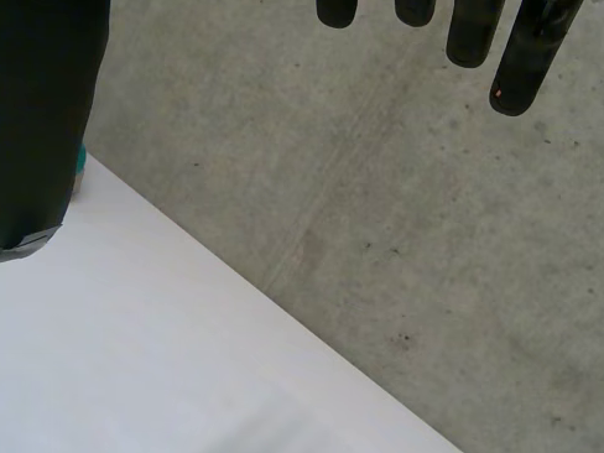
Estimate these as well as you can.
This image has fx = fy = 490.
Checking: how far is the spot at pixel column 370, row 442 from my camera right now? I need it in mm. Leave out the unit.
541

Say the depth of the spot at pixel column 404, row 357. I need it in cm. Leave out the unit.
66.7

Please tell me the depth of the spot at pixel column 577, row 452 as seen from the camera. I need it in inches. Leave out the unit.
23.1

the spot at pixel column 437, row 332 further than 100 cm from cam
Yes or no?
no

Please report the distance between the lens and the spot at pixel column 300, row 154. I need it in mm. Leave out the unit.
720

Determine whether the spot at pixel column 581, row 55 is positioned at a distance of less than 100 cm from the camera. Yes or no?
yes

